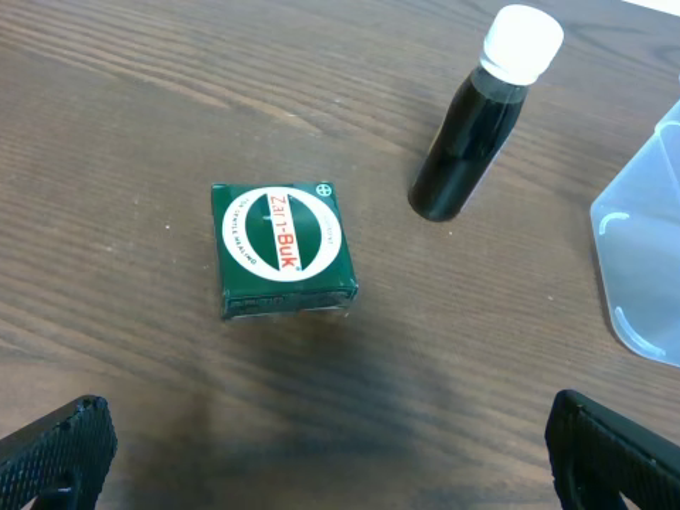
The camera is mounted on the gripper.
Query: Need the farther of pixel [230, 225] and pixel [135, 444] from the camera.
Result: Probably pixel [230, 225].
Query: Compute the depth of the green square box in camera coordinates. Write "NOT_FOUND" for anything that's not in the picture.
Result: Depth: 21.0 cm.
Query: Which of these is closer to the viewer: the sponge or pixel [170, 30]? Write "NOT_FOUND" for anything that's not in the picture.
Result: NOT_FOUND
Query: Locate the white cap with one point. Write "NOT_FOUND" for anything that's not in the picture.
Result: [523, 44]
